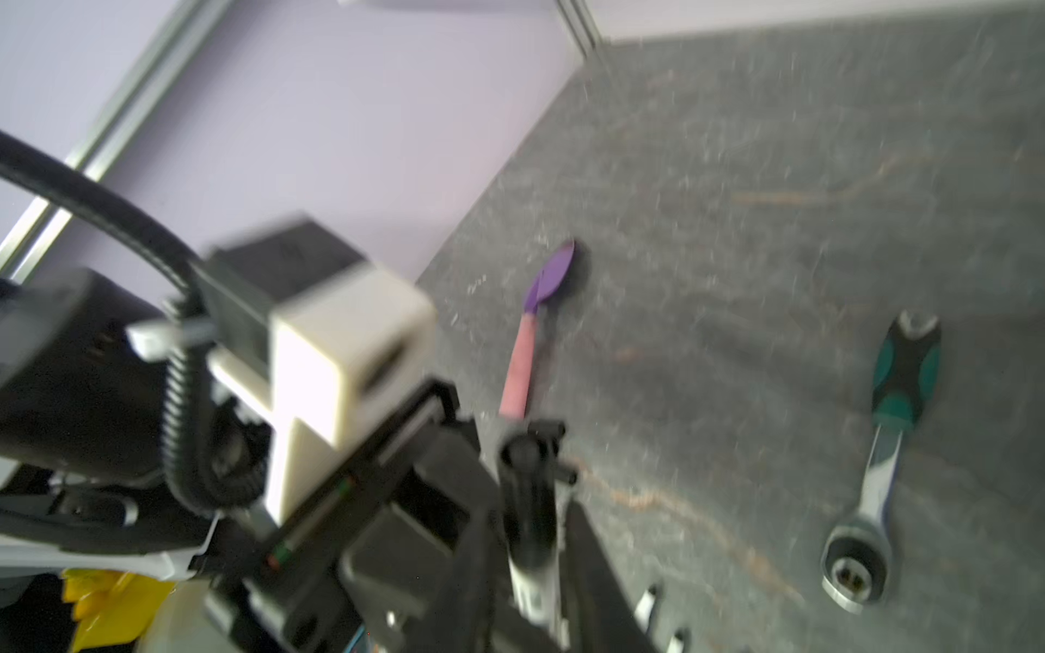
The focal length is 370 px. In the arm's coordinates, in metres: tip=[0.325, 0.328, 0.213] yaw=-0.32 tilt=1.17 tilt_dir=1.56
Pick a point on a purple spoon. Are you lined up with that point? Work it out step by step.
Purple spoon: pixel (553, 275)
Spot straight below the gripper: (713, 565)
Error right in the picture ≈ -0.092 m
Error up in the picture ≈ 0.250 m
Picture right, in the arm's axes = (cos(yaw), sin(yaw)) = (cos(-0.32), sin(-0.32)) = (0.949, -0.315)
Picture up, in the arm's axes = (-sin(yaw), cos(yaw)) = (0.315, 0.949)
Move = error right * picture right + error up * picture up = -0.092 * (0.949, -0.315) + 0.250 * (0.315, 0.949) = (-0.009, 0.266) m
New position = tip + move = (0.325, 0.328) + (-0.009, 0.266) = (0.316, 0.594) m
Distance to move = sqrt((-0.009)^2 + 0.266^2) = 0.266 m
Lined up (within 0.02 m)? 0.266 >= 0.02, so no
